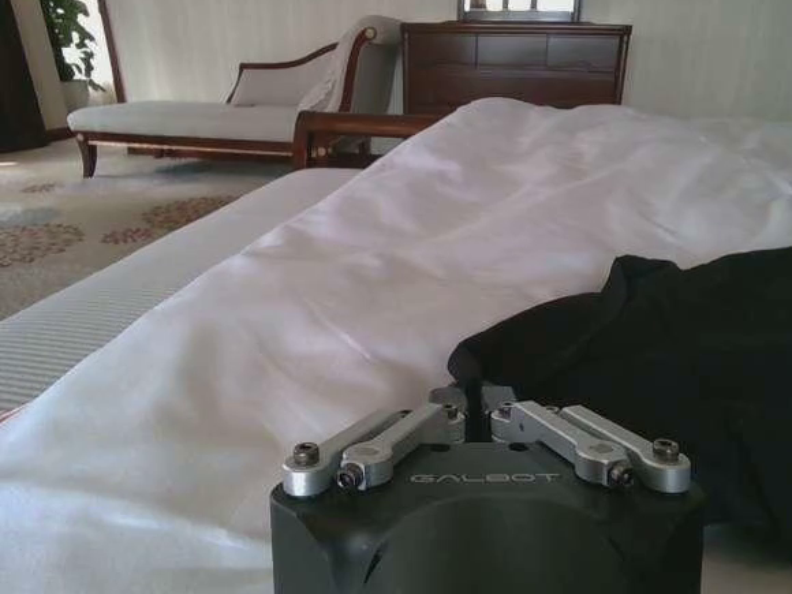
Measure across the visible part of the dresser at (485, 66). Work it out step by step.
True size: about 113.4 cm
Opposite edges: (404, 69), (624, 62)
Size in pixels = sqrt((624 - 404)^2 + (69 - 62)^2) = 220 px
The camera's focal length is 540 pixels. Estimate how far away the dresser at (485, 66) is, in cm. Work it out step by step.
Distance from the camera = focal length * true size / size in pixels = 540 * 113.4 / 220 = 278.3 cm
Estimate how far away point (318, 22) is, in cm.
332.2
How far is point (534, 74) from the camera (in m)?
2.781
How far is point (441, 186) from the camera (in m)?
0.566
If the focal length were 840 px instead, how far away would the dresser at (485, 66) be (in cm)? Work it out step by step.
Distance from the camera = focal length * true size / size in pixels = 840 * 113.4 / 220 = 433.0 cm
